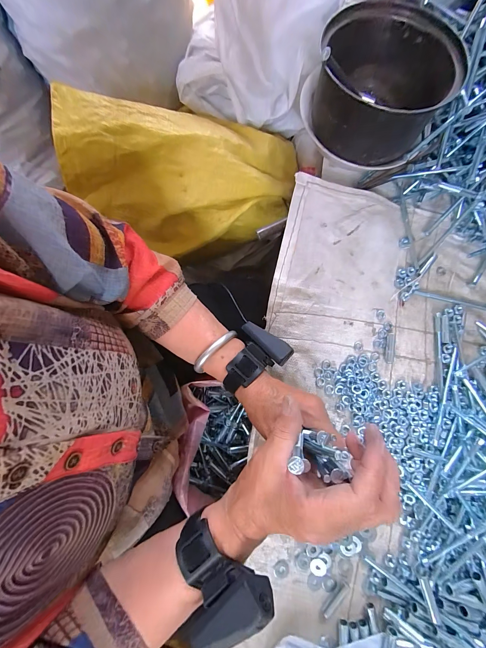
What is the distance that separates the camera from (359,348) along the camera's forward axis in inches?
14.70

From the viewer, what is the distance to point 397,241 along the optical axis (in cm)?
39.3

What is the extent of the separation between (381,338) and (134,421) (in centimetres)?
33.5

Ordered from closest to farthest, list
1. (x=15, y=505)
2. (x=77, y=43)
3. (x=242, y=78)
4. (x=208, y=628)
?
(x=15, y=505), (x=208, y=628), (x=77, y=43), (x=242, y=78)

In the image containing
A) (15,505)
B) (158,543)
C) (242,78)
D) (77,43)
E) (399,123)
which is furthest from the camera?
(242,78)

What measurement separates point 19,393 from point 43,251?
0.333 feet

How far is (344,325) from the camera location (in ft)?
1.231

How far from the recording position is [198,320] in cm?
31.8

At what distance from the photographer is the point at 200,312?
0.328 meters

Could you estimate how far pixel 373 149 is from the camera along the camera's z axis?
331mm

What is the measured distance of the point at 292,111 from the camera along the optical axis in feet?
1.514

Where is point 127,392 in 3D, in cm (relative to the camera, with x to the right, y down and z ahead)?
(-11.6, 7.0, 28.1)

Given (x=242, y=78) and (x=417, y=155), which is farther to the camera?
(x=242, y=78)

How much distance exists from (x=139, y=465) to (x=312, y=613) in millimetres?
276

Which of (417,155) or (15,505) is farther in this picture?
(417,155)

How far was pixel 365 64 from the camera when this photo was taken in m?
0.364

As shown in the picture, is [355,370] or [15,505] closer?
[15,505]

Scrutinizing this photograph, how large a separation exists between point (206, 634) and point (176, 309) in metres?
0.278

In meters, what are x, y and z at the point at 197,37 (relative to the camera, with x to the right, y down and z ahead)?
(-0.064, -0.416, 0.390)

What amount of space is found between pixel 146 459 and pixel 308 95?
1.804 feet

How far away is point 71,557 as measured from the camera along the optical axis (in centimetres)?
22.2

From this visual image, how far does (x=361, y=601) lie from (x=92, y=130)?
66.1cm

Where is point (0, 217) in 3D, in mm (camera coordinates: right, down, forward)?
(-154, -69, 178)
